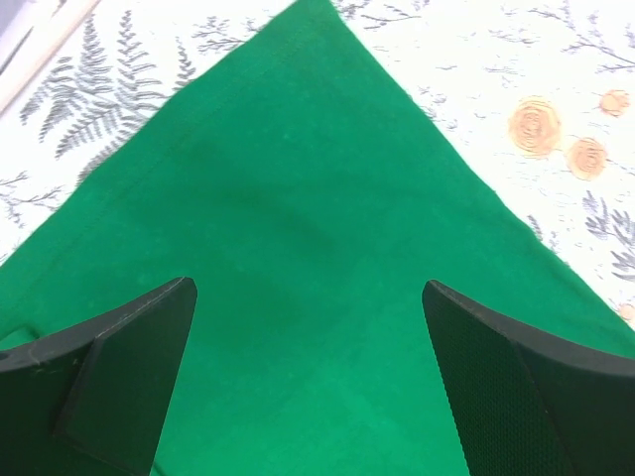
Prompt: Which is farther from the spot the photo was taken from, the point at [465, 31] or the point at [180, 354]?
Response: the point at [465, 31]

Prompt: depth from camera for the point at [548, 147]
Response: 0.240m

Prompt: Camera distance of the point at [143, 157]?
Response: 0.217m

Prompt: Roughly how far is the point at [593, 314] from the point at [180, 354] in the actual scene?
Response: 0.254m

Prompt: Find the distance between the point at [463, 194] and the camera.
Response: 0.235m

